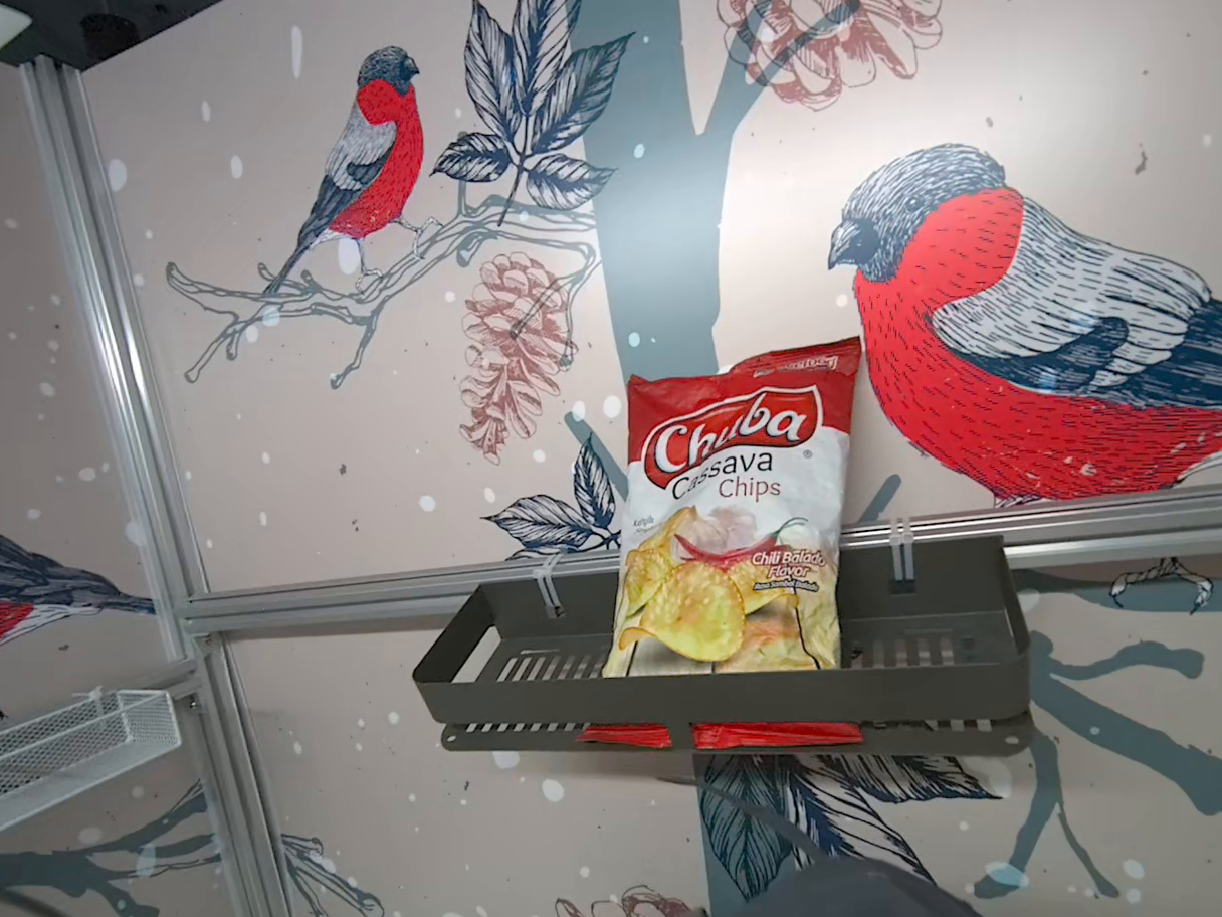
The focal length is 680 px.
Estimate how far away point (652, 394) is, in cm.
54.7
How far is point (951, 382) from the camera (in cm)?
49.4
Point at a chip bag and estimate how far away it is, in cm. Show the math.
Pixel: (737, 441)
Edges: (627, 500), (841, 515)
Size in the image = √((841 - 627)² + (515 - 500)²) = 215 px
True size ≈ 15.9 cm
Distance = focal length · true size / size in the image = 680 · 15.9 / 215 = 50.3 cm
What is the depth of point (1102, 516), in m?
0.425
